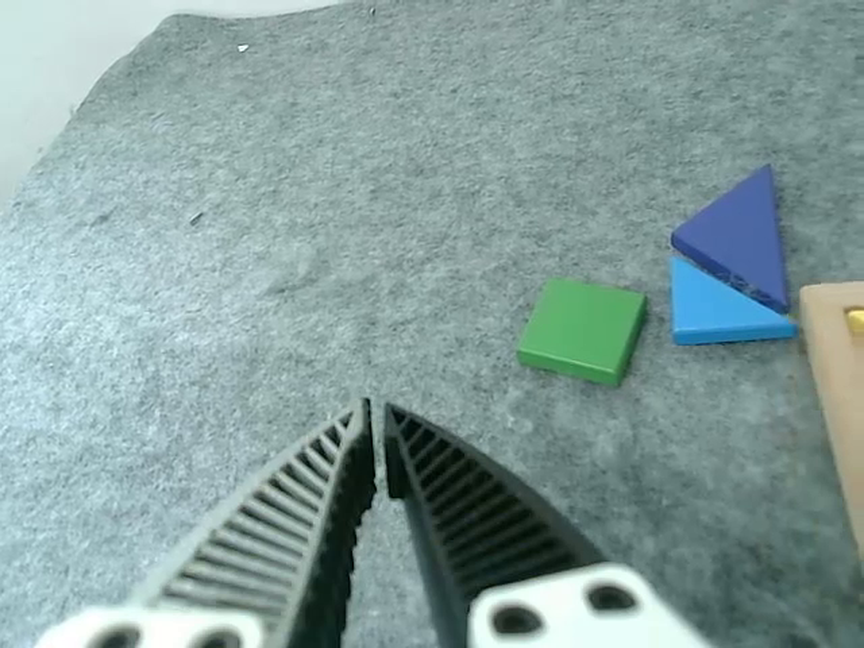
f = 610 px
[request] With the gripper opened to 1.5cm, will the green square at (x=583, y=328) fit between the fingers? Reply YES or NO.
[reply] NO
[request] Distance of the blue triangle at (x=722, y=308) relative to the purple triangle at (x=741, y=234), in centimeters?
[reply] about 3.3cm
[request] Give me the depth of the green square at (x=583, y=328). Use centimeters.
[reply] about 20.5cm
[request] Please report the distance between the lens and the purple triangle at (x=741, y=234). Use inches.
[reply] about 8.5in
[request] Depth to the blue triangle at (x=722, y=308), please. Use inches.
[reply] about 7.9in
